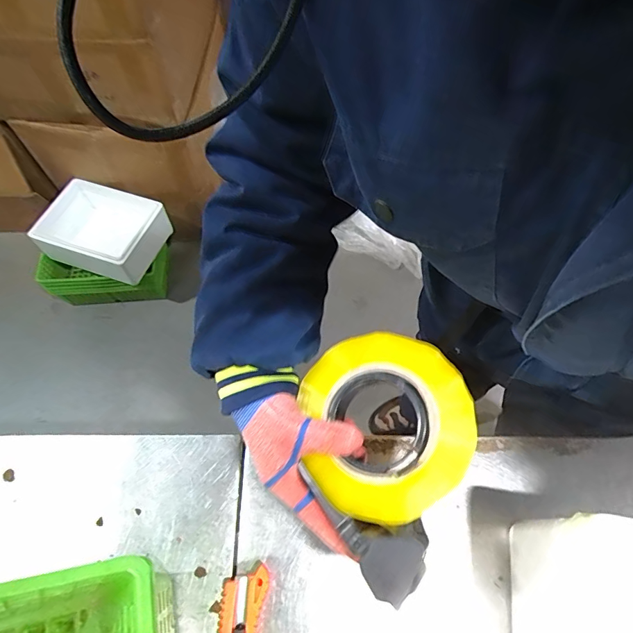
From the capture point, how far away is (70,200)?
1.142 m

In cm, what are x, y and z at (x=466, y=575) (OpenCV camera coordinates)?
(13.6, 23.6, 37.6)

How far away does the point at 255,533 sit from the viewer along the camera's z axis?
0.390m

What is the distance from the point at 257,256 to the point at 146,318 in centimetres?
109.7

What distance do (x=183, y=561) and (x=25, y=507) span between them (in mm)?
169

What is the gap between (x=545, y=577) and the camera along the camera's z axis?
0.317 m

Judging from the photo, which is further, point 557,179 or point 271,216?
point 271,216

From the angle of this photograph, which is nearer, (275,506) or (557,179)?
(557,179)

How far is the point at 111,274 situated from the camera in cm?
113.3

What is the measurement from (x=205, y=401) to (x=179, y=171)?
66.1 cm

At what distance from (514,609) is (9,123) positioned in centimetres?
135.9

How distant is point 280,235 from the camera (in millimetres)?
324

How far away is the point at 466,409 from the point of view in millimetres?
289

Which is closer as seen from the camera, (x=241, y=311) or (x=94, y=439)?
(x=241, y=311)

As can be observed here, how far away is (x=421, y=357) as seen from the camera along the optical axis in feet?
1.010

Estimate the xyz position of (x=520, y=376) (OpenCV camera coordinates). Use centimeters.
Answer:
(22.8, 6.7, 46.1)

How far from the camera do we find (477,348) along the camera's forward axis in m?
0.476

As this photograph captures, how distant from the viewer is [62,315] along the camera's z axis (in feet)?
4.149

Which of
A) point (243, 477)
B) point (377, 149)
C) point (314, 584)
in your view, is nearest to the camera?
point (377, 149)

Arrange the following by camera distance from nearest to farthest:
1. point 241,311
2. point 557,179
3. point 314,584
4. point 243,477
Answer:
1. point 557,179
2. point 241,311
3. point 314,584
4. point 243,477

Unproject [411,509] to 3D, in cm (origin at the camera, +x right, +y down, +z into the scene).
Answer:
(6.4, 13.0, 27.8)

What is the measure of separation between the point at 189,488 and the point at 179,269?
3.314ft

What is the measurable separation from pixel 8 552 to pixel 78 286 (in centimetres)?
95.1
